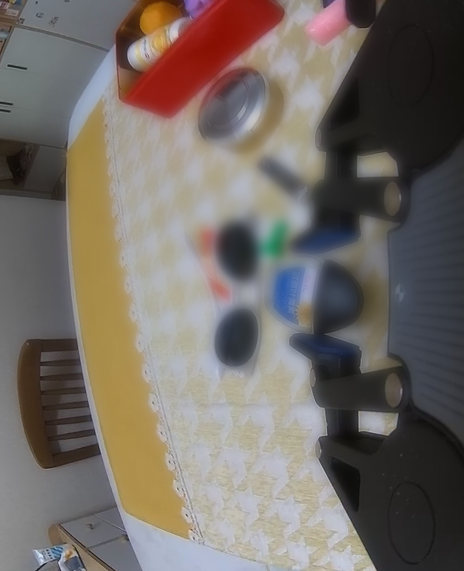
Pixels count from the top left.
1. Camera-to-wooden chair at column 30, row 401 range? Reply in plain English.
0.825 m.
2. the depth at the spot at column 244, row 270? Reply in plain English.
Maybe 0.234 m.
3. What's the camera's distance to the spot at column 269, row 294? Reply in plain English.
Roughly 0.164 m from the viewpoint.
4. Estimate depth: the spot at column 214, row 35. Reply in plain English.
0.229 m, roughly.
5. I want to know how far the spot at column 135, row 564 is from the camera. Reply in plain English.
It's roughly 0.474 m from the lens.
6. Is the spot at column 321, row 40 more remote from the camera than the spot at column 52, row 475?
no
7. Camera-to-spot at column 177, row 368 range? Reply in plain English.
0.309 m or so.
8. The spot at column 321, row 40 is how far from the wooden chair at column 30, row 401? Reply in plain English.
It's about 1.082 m.
